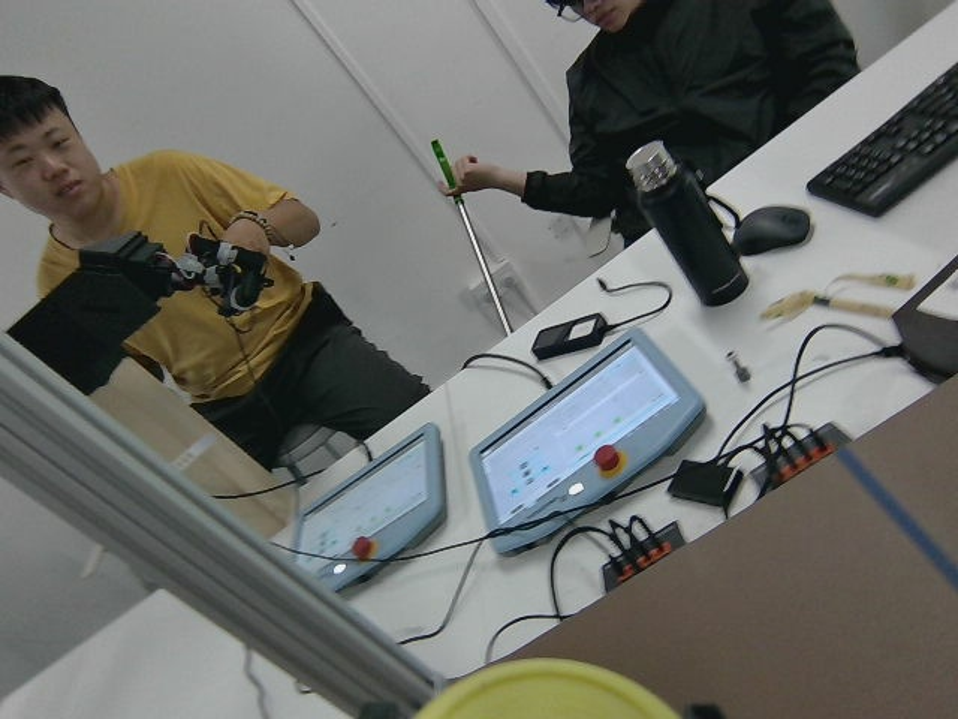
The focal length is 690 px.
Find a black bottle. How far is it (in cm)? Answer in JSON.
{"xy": [674, 201], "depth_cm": 82.7}
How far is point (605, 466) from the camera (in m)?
0.770
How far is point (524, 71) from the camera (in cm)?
240.3
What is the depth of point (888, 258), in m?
0.797
